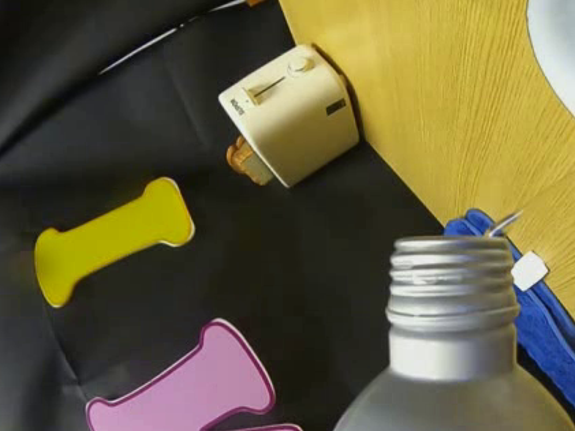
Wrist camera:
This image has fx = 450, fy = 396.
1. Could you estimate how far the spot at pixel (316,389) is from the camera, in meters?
The camera is 0.511 meters from the spot at pixel (316,389).
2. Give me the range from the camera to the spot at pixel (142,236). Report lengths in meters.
I'd estimate 0.699 meters.
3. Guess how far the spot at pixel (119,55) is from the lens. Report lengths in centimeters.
The camera is 67.9 centimeters from the spot at pixel (119,55).
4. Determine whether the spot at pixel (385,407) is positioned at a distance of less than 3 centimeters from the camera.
No
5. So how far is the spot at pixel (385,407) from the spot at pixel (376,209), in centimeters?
The distance is about 58.3 centimeters.
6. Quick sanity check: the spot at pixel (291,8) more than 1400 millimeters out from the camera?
No
